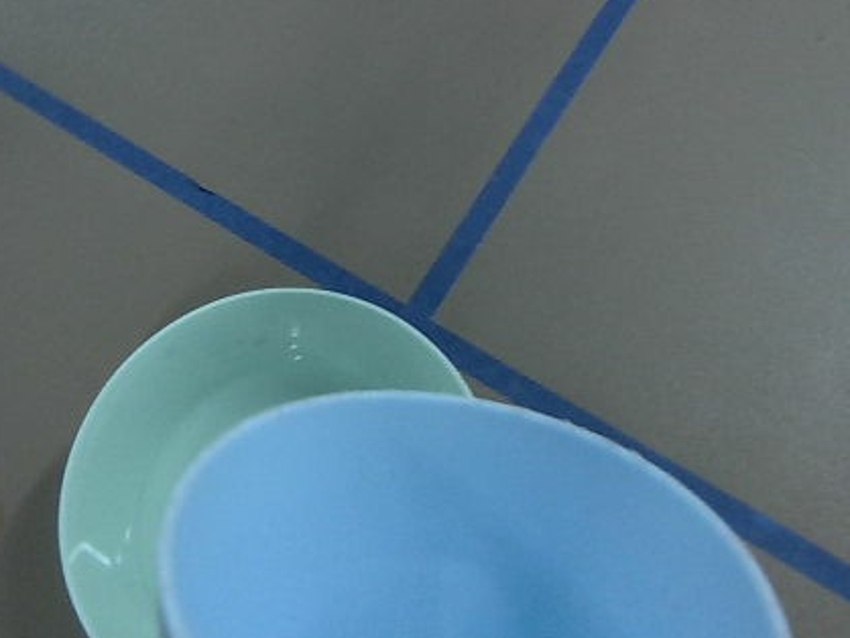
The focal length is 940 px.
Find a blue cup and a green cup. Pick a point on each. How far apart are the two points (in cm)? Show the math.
Blue cup: at (381, 553), depth ~ 15.2 cm
Green cup: at (251, 352), depth ~ 29.9 cm
Gap across the image ~ 3.6 cm
Depth gap = 29.9 - 15.2 = 14.7 cm
Straight-line distance = sqrt(gap across the image**2 + depth gap**2) = sqrt(3.6**2 + 14.7**2) = 15.1 cm
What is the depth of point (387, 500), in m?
0.151
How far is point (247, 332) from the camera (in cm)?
29.4
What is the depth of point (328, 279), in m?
0.341
